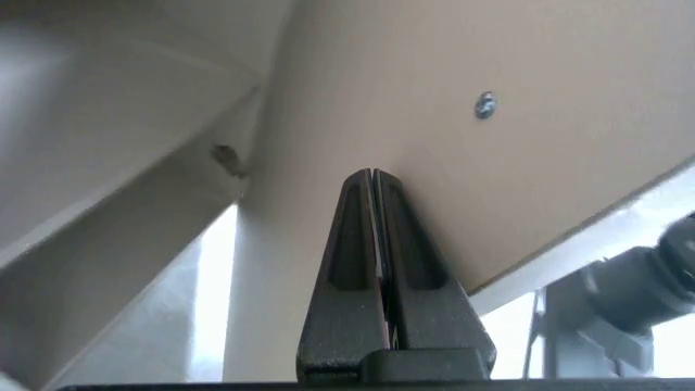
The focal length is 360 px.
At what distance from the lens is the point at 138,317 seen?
24.23 inches

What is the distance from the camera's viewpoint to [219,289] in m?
0.692

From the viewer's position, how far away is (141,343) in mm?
596

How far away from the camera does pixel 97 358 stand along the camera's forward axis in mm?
561
